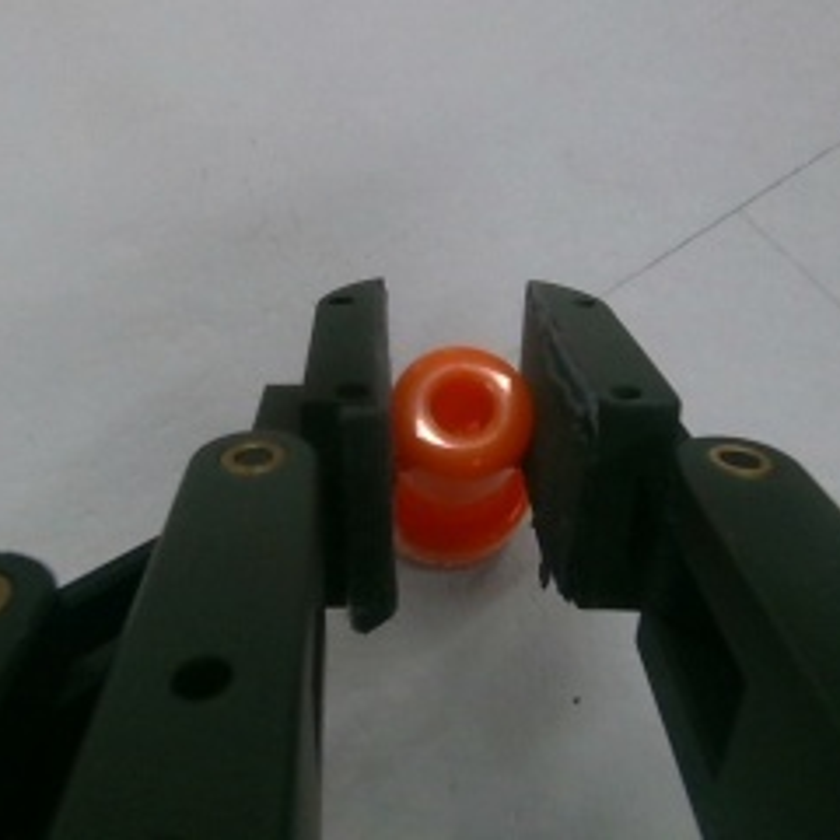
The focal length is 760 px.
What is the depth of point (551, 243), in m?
0.143
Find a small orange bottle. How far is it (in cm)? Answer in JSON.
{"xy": [460, 400], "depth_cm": 10.3}
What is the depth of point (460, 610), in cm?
11.6
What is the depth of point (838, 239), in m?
0.144
